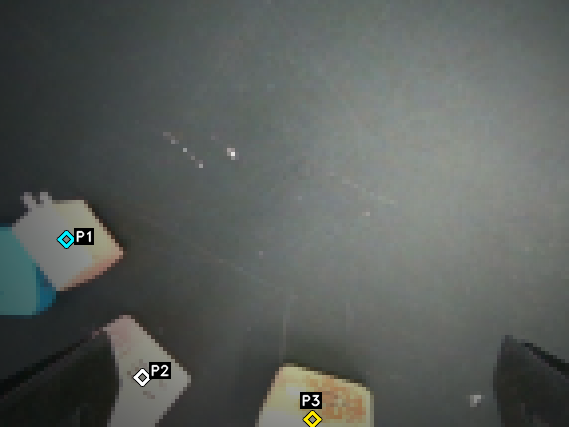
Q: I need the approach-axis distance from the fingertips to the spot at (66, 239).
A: It's 124 millimeters.
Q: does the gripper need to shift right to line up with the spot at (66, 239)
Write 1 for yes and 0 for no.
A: 0
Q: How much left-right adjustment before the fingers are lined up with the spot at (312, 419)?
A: Roughly 3 millimeters to the right.
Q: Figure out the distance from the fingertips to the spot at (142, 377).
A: 176 millimeters, roughly.
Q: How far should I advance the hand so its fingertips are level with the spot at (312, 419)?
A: 67 millimeters ahead.
